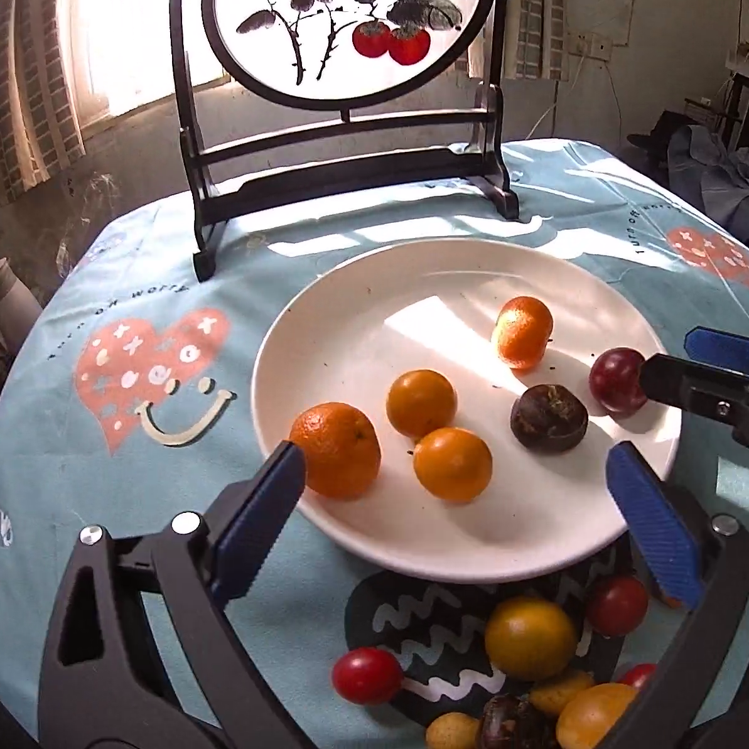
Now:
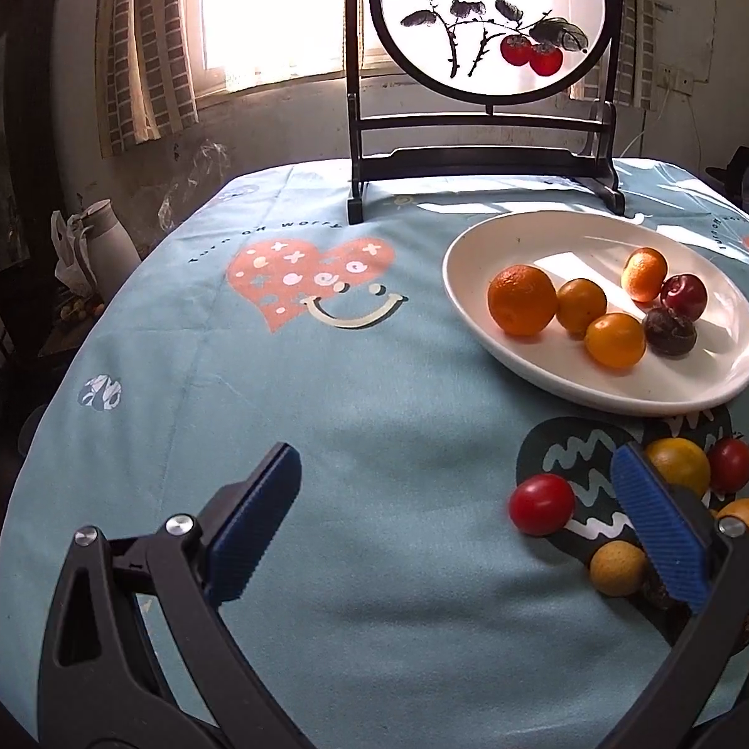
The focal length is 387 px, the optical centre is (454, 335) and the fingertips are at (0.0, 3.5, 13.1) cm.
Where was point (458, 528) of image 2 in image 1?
[292, 687]
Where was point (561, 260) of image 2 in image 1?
[421, 311]
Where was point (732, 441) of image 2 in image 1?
[623, 580]
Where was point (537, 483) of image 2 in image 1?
[360, 658]
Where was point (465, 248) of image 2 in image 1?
[290, 325]
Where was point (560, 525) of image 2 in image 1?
[390, 695]
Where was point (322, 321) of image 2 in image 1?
[152, 437]
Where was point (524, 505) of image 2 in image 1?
[346, 679]
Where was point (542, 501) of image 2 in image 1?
[365, 676]
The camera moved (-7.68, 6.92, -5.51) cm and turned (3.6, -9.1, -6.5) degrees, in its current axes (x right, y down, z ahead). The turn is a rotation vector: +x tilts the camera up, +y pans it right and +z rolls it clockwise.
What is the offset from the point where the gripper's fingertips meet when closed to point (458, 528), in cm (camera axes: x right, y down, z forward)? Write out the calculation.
Same point in image 1: (292, 687)
Lens distortion: too large to triangulate
Estimated depth ≈ 16.4 cm
Right of the camera ≈ 0.1 cm
Down from the camera ≈ 9.0 cm
Offset = (right, down, depth) - fingertips = (0.1, 9.0, 16.4) - (0.0, 3.5, 13.1) = (0.1, 5.5, 3.3) cm
Between the fingers? no
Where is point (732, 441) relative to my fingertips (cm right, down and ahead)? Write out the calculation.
Same point in image 1: (623, 580)
Lens distortion: too large to triangulate
Estimated depth ≈ 17.0 cm
Right of the camera ≈ 15.7 cm
Down from the camera ≈ 6.0 cm
Offset = (right, down, depth) - fingertips = (15.7, 6.0, 17.0) - (0.0, 3.5, 13.1) = (15.7, 2.5, 3.9) cm
Between the fingers? no
